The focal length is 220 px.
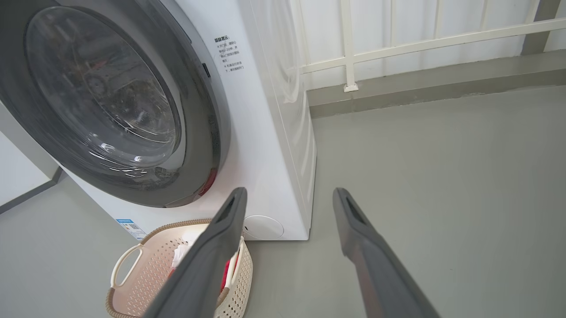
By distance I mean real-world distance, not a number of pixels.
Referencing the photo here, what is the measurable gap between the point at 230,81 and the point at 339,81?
1142 millimetres

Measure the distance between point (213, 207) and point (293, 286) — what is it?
28.6 centimetres

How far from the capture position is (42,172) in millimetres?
1411

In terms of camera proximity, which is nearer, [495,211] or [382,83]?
[495,211]

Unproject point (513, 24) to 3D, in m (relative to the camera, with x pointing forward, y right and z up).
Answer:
(0.962, 1.121, 0.747)

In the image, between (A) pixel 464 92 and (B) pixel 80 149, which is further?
(A) pixel 464 92

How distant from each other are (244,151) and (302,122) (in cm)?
29.4

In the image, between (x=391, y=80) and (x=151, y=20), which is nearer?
(x=151, y=20)

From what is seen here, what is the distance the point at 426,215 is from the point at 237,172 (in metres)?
0.53

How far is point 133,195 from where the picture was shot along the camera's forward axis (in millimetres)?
520

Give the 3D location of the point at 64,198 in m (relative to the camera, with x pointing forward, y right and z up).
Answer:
(1.284, -1.340, -0.126)

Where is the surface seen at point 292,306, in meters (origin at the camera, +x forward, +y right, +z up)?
(0.501, 0.022, -0.301)

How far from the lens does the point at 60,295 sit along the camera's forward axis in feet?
2.28

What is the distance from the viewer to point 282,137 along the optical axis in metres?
0.43

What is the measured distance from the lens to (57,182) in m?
1.54

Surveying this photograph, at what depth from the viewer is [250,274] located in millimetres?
542

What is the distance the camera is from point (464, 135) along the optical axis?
0.83 metres

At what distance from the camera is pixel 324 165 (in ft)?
2.93

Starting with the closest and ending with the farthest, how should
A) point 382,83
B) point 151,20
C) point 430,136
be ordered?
point 151,20, point 430,136, point 382,83

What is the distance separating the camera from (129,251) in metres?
0.55

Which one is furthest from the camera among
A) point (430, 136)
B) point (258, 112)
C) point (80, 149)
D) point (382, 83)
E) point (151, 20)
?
point (382, 83)

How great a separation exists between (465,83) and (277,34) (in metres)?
1.08

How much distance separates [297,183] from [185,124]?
0.28m
